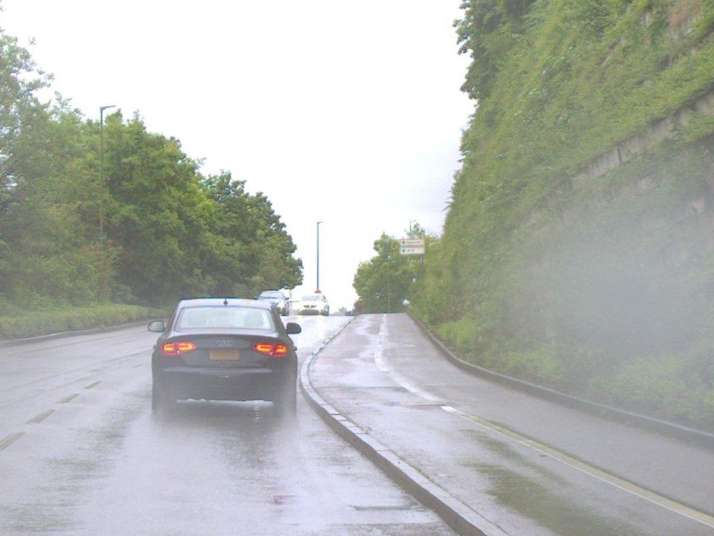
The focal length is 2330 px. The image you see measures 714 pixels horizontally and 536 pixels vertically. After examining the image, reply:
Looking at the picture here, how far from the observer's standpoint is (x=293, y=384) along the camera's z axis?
2713cm

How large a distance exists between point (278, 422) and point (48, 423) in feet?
8.46

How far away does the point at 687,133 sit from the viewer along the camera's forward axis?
3048 centimetres

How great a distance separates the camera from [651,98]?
117 ft

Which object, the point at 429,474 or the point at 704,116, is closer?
the point at 429,474

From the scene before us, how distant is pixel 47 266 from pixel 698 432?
49.3 m

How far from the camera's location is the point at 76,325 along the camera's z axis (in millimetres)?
66939

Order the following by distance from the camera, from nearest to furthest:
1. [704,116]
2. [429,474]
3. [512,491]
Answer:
[512,491] → [429,474] → [704,116]

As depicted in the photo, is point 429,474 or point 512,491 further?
point 429,474

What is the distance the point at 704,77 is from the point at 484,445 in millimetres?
8278

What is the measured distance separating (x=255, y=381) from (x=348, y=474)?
24.0ft

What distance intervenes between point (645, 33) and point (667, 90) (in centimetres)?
765

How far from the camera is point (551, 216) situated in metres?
45.9

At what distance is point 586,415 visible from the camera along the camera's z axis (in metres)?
25.9

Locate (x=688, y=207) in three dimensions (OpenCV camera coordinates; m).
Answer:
(3.75, -0.68, 26.66)

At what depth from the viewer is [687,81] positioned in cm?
3162

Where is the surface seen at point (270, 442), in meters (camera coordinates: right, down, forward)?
(-1.01, 2.01, 27.13)

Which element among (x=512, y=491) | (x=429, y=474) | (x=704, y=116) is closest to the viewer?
(x=512, y=491)

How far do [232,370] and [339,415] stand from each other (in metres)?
1.53

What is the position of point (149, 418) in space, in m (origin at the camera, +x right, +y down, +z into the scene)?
(-2.41, 1.74, 27.02)

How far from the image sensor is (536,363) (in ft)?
109

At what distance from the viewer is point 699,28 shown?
108 ft
